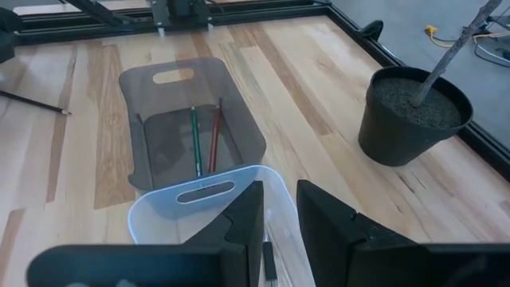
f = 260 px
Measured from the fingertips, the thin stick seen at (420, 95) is 29 centimeters away.
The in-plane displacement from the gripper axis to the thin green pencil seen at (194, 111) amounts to 11 centimeters left and 4 centimeters down.
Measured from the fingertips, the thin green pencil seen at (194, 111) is 33 centimeters away.
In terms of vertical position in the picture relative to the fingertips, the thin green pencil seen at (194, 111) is further up.
